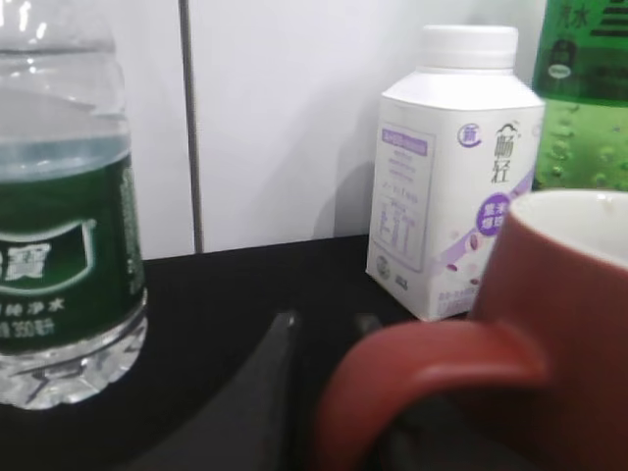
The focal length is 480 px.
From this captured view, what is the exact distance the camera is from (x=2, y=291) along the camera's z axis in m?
0.140

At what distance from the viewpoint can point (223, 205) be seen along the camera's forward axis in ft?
0.847

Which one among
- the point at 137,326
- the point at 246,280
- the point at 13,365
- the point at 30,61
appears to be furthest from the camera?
the point at 246,280

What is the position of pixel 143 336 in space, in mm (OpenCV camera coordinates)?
(-64, 44, 183)

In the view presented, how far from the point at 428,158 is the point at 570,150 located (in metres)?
0.066

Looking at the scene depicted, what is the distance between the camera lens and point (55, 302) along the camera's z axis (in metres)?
0.146

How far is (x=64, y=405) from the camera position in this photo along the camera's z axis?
0.158m

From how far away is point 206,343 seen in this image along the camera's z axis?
19.0 cm

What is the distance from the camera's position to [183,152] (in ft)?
0.793

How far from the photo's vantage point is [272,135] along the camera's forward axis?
0.255 meters

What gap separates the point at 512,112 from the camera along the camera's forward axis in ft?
0.626

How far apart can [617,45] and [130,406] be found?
0.220 meters

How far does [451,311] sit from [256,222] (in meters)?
0.115

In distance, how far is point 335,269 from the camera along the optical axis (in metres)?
0.252

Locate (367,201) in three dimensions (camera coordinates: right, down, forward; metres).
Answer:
(0.032, -0.010, 0.289)

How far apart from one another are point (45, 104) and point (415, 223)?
0.468 feet

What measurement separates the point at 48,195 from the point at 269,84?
13.5 centimetres

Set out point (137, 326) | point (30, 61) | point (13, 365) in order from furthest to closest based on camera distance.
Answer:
1. point (137, 326)
2. point (13, 365)
3. point (30, 61)

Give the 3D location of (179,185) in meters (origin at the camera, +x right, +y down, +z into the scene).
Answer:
(-0.069, -0.017, 0.246)

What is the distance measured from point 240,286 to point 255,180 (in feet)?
0.197

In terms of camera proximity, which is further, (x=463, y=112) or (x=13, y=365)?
(x=463, y=112)

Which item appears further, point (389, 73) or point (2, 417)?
point (389, 73)

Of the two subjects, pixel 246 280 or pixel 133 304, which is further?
pixel 246 280
